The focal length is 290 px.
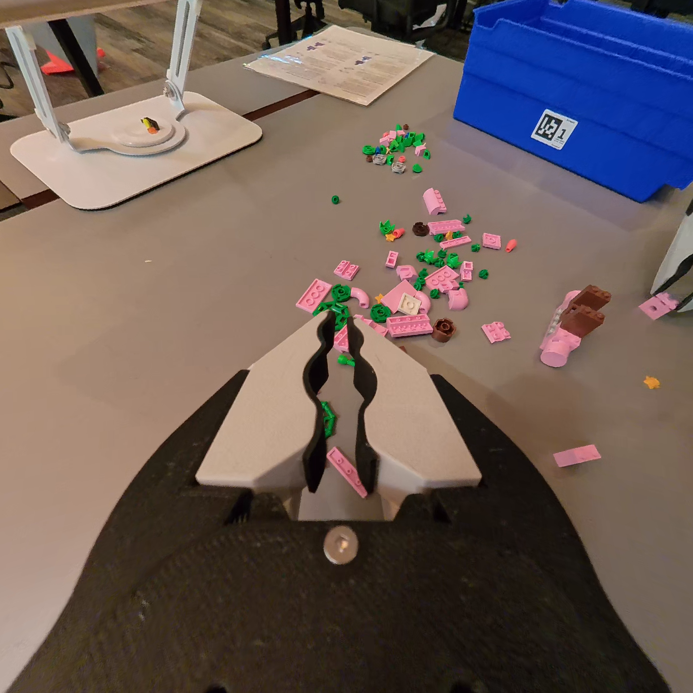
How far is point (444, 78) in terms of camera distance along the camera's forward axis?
491mm

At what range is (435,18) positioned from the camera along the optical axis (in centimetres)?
179.8

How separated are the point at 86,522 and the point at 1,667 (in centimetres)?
5.4

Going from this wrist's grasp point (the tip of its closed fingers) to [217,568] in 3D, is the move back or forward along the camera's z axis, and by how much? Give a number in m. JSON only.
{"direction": "back", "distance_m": 0.106}

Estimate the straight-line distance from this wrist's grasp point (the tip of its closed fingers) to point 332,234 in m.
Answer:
0.16

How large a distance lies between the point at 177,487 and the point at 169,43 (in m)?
3.60

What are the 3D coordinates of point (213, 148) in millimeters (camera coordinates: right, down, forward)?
(-151, -224, 329)

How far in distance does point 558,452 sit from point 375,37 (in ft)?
2.55

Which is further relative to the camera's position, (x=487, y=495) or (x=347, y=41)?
(x=347, y=41)

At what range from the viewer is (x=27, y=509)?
0.500 feet

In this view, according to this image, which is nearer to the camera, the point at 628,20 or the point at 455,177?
the point at 455,177

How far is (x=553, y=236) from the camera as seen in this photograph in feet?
0.98

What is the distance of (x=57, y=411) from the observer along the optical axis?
178 mm

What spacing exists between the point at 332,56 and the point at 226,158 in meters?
0.36

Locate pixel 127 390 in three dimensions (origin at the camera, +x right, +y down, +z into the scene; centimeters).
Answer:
(-14.2, 2.8, 18.8)

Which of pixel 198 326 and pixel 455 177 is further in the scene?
pixel 455 177

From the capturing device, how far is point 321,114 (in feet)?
1.30

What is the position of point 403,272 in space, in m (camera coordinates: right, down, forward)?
(0.049, -0.063, 0.249)

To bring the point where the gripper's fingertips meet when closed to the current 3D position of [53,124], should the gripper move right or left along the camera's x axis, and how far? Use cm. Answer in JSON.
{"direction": "left", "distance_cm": 27.7}

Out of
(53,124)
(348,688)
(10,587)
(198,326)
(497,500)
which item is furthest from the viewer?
(53,124)

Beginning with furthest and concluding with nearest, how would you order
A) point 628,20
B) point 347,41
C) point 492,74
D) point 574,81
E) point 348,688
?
point 347,41 → point 628,20 → point 492,74 → point 574,81 → point 348,688

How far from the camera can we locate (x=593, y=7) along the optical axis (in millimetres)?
392

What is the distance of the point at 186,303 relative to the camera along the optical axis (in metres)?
0.23

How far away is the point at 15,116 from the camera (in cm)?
156.5

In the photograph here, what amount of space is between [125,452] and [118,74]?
2.98 m

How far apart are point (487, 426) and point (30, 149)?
0.49 m

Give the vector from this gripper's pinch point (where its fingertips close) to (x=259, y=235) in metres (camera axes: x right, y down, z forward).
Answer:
(-0.081, -0.089, 0.117)
